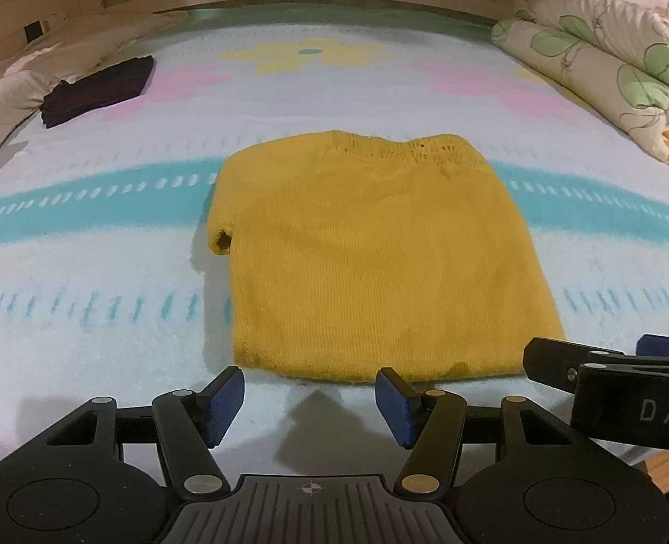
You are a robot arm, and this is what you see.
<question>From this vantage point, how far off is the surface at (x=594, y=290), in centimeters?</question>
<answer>22.1 cm</answer>
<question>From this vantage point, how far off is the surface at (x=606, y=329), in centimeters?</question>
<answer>19.7 cm</answer>
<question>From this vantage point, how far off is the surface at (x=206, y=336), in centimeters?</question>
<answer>18.8 cm</answer>
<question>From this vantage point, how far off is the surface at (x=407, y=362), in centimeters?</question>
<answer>17.3 cm</answer>
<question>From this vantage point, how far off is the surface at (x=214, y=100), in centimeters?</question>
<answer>42.2 cm</answer>
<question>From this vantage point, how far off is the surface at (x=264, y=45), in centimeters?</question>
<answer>63.3 cm</answer>
